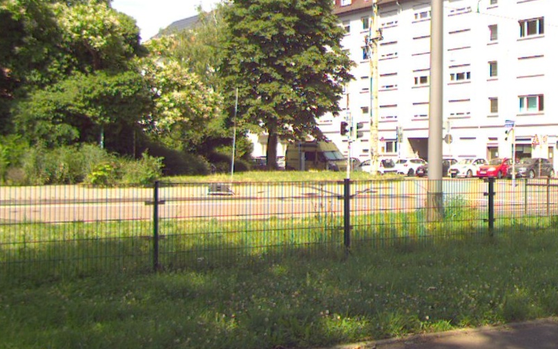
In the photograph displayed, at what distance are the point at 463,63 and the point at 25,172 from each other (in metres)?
38.0

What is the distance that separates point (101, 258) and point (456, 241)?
4.82m

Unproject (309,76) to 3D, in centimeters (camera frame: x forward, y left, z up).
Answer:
(4448, -201, 622)

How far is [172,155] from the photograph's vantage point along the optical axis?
37.9 meters

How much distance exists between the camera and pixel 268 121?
142ft

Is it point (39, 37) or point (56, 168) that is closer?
point (56, 168)

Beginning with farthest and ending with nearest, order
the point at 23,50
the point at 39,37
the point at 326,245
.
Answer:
the point at 39,37 > the point at 23,50 > the point at 326,245

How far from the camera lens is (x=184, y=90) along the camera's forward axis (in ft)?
111

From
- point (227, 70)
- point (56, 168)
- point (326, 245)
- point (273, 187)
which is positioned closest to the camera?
point (326, 245)

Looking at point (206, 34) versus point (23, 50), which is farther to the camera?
point (206, 34)

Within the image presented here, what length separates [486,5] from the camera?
53.8 m

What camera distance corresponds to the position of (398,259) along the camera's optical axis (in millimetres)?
8530

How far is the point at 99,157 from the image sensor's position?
96.8 feet

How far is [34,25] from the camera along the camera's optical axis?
35197 millimetres

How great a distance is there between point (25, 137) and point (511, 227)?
90.4ft

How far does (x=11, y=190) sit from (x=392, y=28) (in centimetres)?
4449

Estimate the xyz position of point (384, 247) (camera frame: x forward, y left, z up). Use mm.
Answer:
(9432, -1478, -984)

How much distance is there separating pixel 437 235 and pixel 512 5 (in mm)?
46341

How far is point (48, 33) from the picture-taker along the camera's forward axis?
3410 cm

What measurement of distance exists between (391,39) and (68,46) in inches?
1414

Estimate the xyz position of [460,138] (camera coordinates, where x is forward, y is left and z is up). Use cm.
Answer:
(5641, -1549, 292)

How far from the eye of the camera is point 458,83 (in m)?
56.4
